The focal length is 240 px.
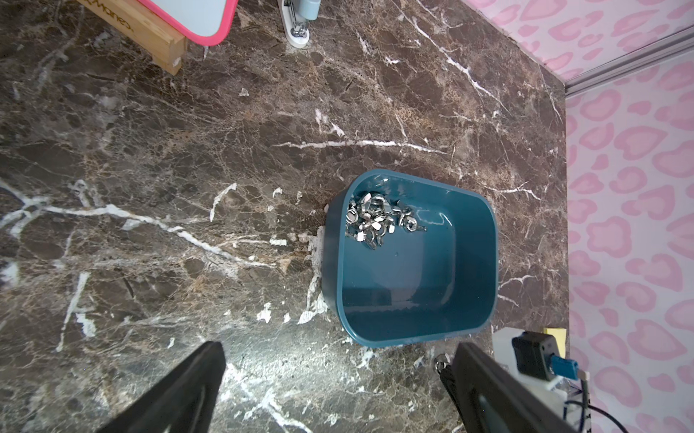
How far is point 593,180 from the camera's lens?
0.636 m

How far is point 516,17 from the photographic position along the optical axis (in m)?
0.501

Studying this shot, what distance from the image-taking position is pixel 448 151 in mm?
402

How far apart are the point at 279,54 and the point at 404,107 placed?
0.185 m

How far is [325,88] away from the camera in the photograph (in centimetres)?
29.8

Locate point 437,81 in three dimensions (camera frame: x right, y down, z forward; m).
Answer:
(0.146, -0.205, 0.400)

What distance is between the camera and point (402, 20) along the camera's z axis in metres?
0.370

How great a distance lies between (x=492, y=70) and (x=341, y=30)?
330 millimetres

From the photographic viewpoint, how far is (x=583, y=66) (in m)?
0.621

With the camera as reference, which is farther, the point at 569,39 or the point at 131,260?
the point at 569,39

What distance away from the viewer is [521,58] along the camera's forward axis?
0.537 meters

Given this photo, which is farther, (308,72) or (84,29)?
(308,72)

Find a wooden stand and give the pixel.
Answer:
(155, 40)

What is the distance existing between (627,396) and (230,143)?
0.909 meters

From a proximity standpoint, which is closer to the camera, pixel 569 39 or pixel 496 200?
pixel 496 200

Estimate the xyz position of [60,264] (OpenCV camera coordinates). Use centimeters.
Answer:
(-21.8, 3.4, 17.7)

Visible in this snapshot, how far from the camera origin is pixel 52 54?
0.595ft

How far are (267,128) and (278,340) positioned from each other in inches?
8.27
